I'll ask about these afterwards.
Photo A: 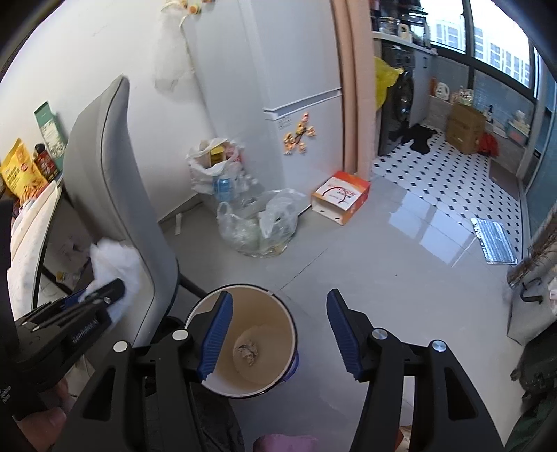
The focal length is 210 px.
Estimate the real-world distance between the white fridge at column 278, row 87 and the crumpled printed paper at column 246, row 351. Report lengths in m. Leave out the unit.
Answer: 0.853
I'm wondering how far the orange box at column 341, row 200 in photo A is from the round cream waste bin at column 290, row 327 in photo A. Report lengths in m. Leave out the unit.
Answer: 0.761
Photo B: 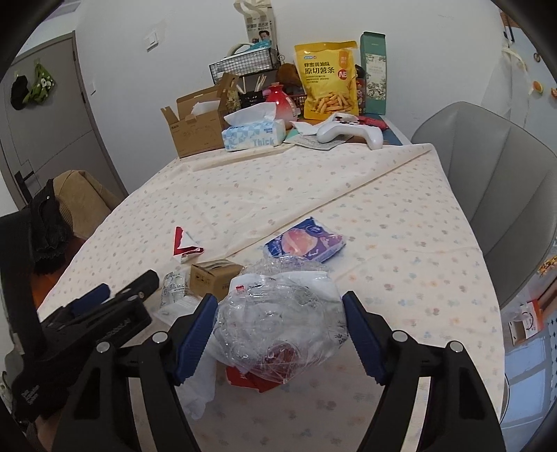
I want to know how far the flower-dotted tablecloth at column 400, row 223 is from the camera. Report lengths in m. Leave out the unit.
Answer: 0.240
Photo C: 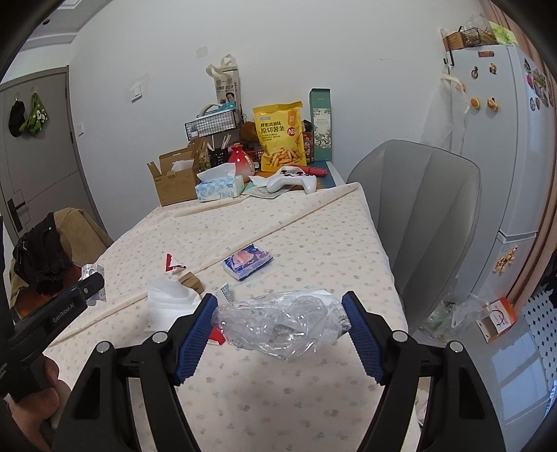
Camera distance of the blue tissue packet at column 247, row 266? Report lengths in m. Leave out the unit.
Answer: 0.336
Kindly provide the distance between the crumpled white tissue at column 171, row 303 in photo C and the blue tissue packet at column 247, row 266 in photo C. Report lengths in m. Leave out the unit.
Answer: 0.135
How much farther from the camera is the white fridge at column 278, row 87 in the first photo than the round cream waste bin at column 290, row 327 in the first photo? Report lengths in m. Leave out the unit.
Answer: 0.226
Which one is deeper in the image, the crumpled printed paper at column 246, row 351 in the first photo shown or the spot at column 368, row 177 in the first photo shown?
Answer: spot at column 368, row 177 in the first photo shown
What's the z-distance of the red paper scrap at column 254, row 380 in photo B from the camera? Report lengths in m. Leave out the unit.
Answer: 0.127
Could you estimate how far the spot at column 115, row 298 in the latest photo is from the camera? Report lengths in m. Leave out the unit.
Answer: 0.315
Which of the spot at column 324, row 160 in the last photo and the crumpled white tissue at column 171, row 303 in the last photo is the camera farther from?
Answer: spot at column 324, row 160 in the last photo
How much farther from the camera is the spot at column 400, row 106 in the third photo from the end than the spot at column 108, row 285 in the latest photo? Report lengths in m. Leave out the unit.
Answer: 0.781
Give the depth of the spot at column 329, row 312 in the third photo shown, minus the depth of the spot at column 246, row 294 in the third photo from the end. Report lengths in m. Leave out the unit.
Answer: -0.359
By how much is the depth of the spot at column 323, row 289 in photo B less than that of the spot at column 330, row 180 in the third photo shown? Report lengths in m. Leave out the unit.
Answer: 0.584
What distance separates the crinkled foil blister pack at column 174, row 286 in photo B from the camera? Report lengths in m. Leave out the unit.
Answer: 0.188
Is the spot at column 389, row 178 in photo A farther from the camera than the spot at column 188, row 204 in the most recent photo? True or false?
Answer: true
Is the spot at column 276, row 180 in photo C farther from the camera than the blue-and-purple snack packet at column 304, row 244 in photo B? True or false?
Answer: true
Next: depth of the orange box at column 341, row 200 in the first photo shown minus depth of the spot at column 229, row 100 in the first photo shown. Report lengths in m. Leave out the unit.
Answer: 0.223
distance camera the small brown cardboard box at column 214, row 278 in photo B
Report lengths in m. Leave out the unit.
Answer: 0.165
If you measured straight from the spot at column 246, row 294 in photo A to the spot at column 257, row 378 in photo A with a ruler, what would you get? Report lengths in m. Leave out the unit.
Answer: 0.269
